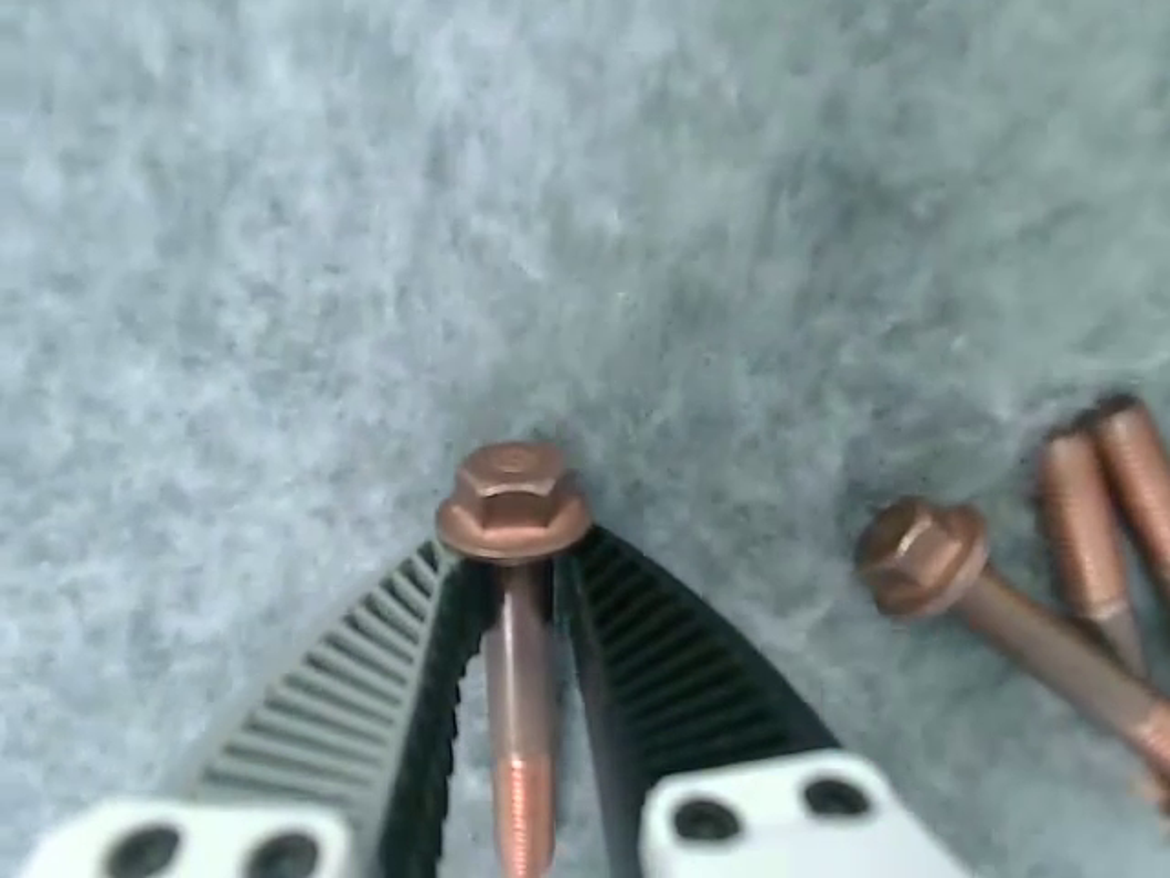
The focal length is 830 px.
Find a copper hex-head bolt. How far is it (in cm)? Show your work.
Position in the image: (1083, 529)
Opposite edges: (1060, 433), (1111, 650)
Size in pixels = √((1111 − 1060)² + (650 − 433)²) = 223 px
Real size ≈ 3.5 cm
Distance = focal length × real size ÷ size in pixels = 830 × 3.5 ÷ 223 = 13.0 cm
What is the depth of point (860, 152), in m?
0.12
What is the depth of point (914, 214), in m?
0.12
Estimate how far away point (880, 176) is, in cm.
12.1
